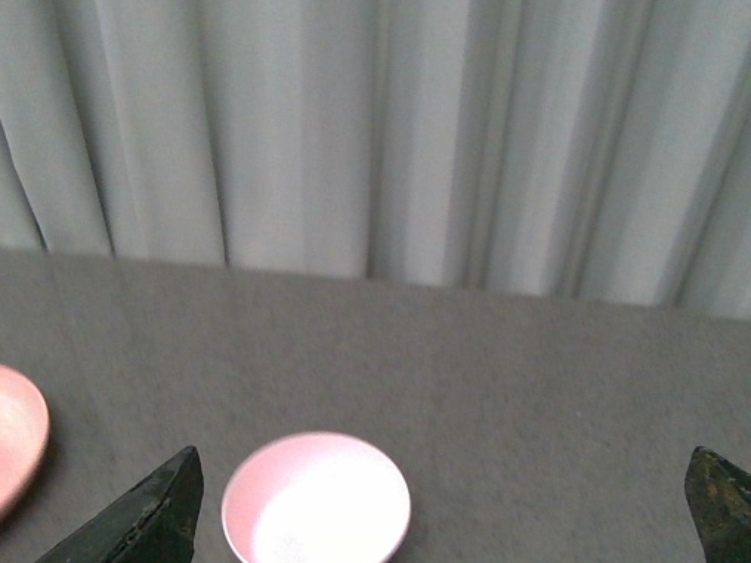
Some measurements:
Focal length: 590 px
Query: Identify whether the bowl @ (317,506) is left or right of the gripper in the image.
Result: left
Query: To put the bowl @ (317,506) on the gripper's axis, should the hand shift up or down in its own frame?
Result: down
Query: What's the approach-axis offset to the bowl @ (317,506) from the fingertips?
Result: 23.3 cm
